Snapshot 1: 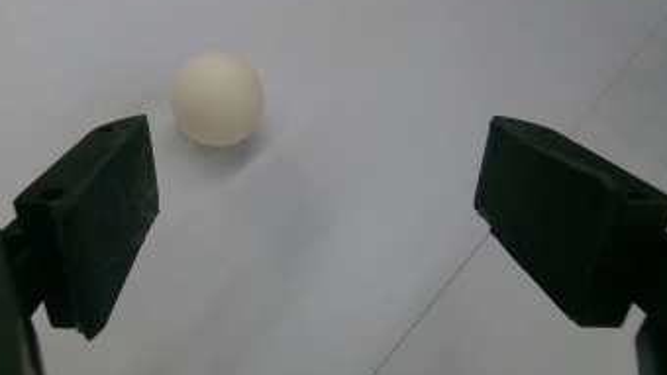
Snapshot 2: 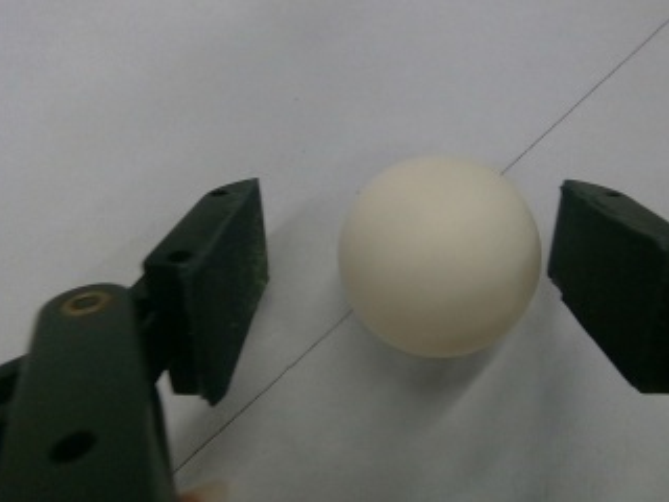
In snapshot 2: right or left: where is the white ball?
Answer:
Right.
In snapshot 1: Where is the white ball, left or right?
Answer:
Left.
